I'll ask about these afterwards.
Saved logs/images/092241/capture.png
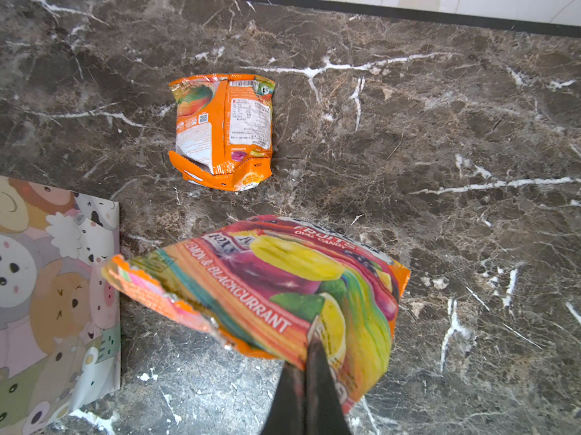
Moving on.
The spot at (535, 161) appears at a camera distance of 10.2 inches.
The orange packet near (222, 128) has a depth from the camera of 11.0 inches.
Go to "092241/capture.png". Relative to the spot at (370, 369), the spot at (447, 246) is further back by 6.5 inches.
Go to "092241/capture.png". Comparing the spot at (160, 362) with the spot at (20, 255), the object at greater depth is the spot at (160, 362).
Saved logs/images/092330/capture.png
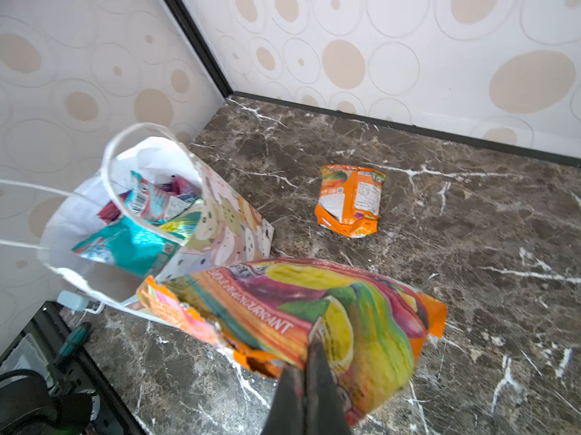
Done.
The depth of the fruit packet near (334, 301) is 4.0 inches.
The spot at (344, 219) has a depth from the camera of 16.8 inches.
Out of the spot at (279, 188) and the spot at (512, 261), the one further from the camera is the spot at (279, 188).
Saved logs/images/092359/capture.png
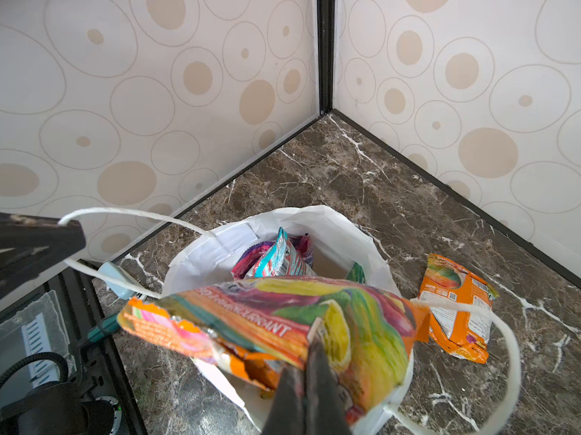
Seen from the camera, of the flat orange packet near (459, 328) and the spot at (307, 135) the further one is the spot at (307, 135).
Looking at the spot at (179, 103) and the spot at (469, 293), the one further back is the spot at (179, 103).
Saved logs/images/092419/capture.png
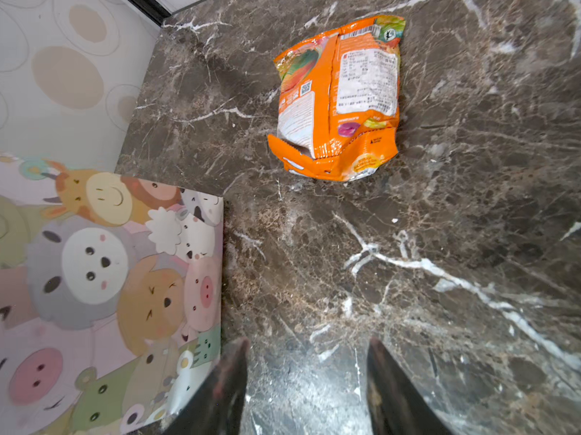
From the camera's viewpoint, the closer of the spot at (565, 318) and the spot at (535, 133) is the spot at (565, 318).
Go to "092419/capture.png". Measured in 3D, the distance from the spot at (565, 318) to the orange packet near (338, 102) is 7.6 inches.
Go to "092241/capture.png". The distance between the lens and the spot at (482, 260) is 9.9 inches.
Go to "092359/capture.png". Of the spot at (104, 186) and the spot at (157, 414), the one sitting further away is the spot at (104, 186).
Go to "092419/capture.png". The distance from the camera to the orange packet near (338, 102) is 7.6 inches.
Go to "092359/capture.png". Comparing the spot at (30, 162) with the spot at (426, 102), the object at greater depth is the spot at (426, 102).
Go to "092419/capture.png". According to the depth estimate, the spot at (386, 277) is 7.4 inches from the camera.
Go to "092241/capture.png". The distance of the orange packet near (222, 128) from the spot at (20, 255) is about 7.7 inches.
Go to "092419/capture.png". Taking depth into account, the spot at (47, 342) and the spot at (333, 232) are 7.9 inches apart.
